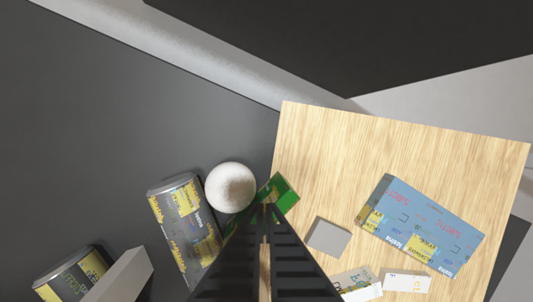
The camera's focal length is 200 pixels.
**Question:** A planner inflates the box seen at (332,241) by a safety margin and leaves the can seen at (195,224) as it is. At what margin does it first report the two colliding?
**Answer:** 9.5 centimetres

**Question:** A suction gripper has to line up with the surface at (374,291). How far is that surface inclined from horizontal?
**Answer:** 0°

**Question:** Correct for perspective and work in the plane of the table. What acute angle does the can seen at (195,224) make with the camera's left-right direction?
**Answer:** 72°

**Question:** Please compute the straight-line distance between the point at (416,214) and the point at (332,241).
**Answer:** 11.6 centimetres

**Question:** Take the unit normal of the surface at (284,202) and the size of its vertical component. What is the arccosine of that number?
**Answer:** 0°

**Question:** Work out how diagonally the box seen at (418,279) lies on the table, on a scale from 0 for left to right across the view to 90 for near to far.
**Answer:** 10°

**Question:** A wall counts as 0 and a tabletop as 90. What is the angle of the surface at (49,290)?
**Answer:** 88°

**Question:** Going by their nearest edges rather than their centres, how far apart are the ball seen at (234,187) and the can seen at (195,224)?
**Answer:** 0.4 centimetres

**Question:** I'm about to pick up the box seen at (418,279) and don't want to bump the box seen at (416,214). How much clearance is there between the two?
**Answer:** 1.3 centimetres

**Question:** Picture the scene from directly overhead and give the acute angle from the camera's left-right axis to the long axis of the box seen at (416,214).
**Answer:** 31°

